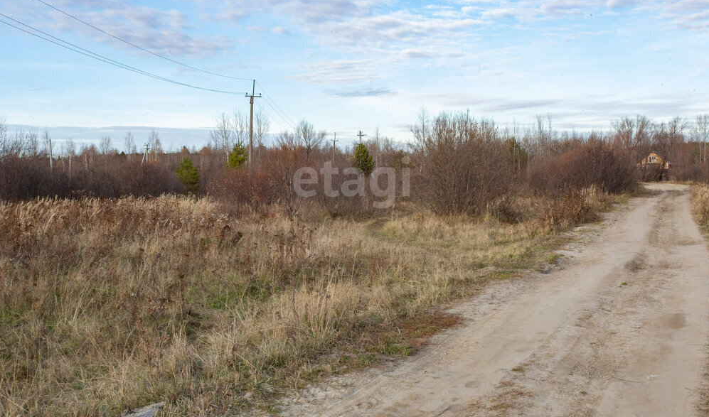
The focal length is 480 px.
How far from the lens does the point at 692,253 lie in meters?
10.3

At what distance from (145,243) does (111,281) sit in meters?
1.86

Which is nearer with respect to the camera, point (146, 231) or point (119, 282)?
point (119, 282)

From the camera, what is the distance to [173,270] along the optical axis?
7552 mm

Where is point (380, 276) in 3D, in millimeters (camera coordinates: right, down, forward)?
(430, 1114, 7876)

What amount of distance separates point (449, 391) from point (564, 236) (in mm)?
10298

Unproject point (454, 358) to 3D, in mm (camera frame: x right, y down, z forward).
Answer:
(912, 1375, 4423)

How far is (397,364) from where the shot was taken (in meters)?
4.30

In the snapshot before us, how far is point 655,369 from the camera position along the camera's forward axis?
409 centimetres

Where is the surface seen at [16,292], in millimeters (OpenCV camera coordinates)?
(-4135, 1025, 5883)

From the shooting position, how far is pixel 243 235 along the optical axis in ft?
33.1

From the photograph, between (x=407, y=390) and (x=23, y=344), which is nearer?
(x=407, y=390)

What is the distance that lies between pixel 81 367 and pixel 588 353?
4.64 metres

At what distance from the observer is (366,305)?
6.14 m

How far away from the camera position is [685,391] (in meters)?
3.64

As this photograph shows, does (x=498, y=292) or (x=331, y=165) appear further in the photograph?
(x=331, y=165)

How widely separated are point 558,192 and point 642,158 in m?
35.1

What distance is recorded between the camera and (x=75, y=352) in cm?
471

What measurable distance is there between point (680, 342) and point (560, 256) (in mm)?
5308

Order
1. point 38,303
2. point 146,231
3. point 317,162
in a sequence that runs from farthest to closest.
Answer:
point 317,162 > point 146,231 > point 38,303

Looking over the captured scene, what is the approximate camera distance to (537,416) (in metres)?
3.26

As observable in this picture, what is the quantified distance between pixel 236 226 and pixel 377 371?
7512 mm

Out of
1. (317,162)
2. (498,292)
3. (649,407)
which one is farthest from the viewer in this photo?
(317,162)
